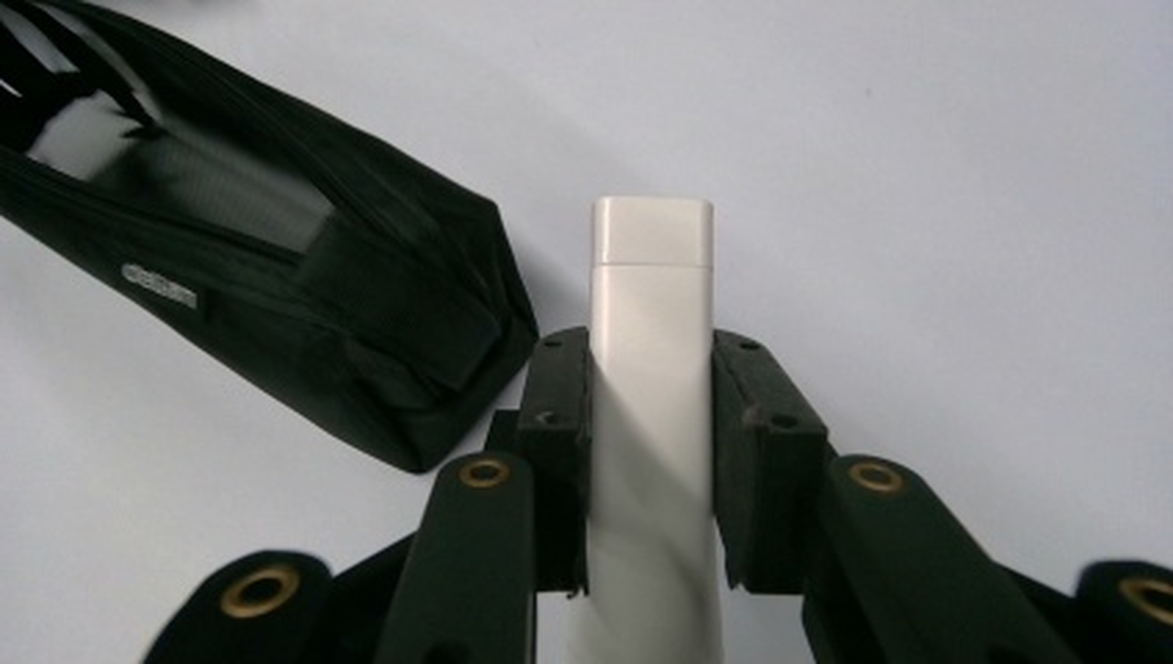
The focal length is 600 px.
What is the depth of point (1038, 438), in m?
0.156
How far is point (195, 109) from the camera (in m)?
0.231
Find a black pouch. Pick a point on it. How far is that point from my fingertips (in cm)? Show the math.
Where the fingertips would meet: pixel (633, 366), depth ≈ 11.2 cm
Black pouch: pixel (308, 314), depth ≈ 11.4 cm
Ahead = object depth - fingertip depth = 11.4 - 11.2 = 0.2 cm
Right of the fingertips ≈ -6.2 cm
Down from the fingertips ≈ -1.0 cm
Straight-line distance = √(ahead² + right² + down²) = √(0.2² + (-6.2)² + (-1.0)²) = 6.3 cm
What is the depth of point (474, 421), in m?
0.169
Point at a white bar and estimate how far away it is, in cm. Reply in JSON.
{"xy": [645, 621], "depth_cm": 8.2}
